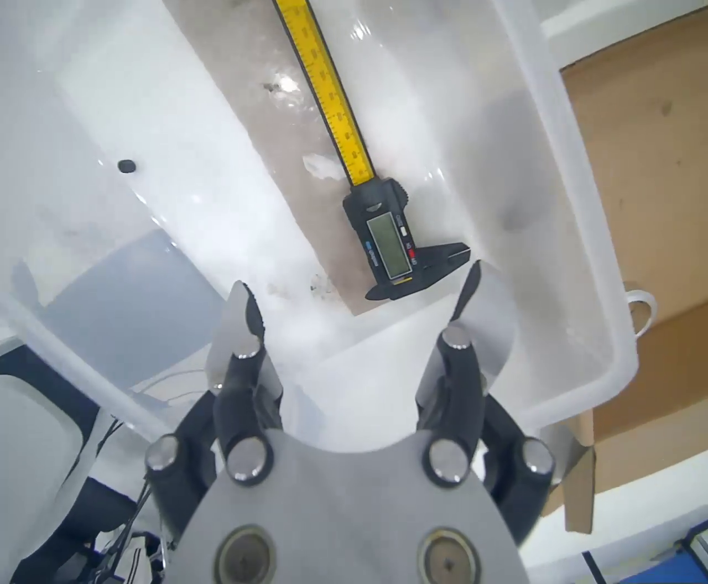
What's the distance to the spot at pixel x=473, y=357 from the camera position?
3.1 in.

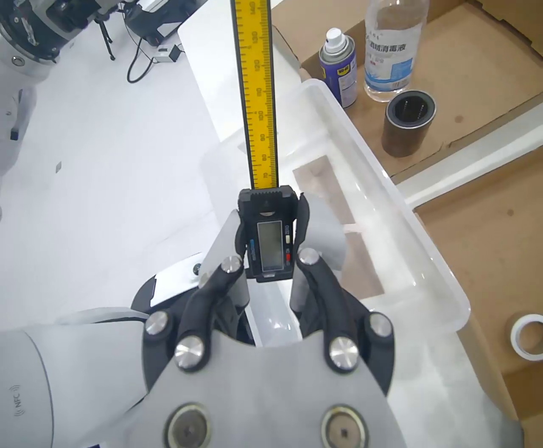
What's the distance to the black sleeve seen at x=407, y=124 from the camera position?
8.5 in.

